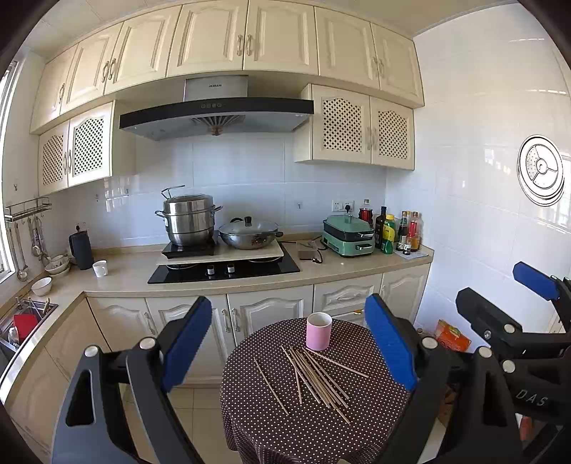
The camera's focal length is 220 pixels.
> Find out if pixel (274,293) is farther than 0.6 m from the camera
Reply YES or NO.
YES.
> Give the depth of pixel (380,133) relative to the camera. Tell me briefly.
It's 1.127 m away.
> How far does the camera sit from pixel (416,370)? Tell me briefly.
It's 0.064 m away.
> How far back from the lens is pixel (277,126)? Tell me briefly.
It's roughly 1.128 m from the lens.
